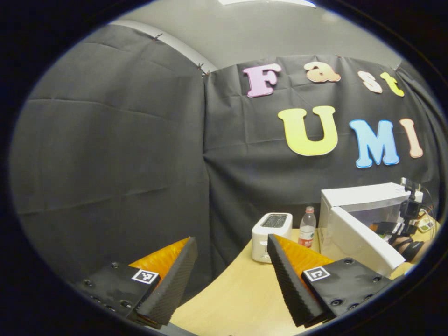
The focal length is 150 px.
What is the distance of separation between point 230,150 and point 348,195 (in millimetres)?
716

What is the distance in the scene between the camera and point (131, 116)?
1.754ft

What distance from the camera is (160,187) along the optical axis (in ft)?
2.062

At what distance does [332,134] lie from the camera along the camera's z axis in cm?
65.6

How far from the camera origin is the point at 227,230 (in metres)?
0.939

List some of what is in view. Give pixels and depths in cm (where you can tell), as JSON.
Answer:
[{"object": "microwave", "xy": [366, 196]}, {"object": "toaster", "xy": [272, 230], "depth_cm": 46.1}, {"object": "bottle", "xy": [306, 227], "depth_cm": 48.2}, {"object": "table", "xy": [235, 298]}]

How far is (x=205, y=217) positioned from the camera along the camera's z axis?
2.827 feet

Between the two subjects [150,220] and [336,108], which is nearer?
[150,220]

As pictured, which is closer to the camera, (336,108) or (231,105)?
(336,108)

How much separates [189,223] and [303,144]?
798 mm

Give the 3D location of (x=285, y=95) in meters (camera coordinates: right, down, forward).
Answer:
(0.393, -0.545, 0.806)

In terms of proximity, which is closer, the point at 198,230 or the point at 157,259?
the point at 157,259

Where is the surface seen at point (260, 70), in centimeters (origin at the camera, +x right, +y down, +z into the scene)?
(26.4, -86.1, 90.2)

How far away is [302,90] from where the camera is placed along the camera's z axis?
751mm

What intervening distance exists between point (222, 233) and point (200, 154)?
0.630 meters

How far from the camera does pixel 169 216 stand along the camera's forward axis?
0.638 m

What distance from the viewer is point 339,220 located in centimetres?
30.4

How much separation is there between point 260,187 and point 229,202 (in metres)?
0.233
